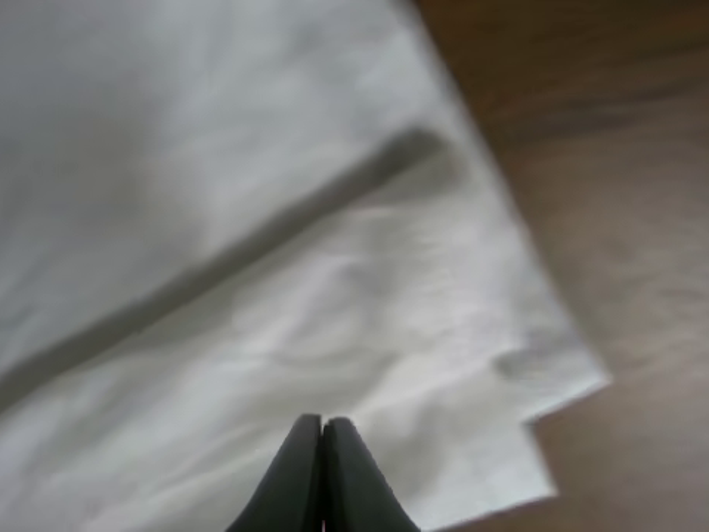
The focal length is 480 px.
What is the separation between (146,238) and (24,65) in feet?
0.20

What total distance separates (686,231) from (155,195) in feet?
0.52

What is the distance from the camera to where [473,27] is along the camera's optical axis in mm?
129

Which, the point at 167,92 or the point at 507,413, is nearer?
the point at 167,92

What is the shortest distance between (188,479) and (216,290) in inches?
3.00

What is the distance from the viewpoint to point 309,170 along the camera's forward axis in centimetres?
14.0

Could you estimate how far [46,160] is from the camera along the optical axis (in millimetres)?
140

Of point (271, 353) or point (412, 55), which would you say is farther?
point (271, 353)

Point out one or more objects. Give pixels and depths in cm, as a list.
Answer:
- cloth (151, 222): 14.5 cm

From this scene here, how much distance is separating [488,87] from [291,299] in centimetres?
8.4

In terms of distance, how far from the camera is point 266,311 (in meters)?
0.15

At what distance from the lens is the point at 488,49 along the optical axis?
130 millimetres

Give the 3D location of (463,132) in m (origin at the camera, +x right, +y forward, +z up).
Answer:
(0.030, 0.136, 0.037)

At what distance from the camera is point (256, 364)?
0.16 m

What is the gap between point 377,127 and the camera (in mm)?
136

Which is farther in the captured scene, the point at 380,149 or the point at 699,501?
the point at 699,501

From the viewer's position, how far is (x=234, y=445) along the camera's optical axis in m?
0.17

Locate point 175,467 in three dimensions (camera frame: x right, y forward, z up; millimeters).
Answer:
(-66, 172, -74)
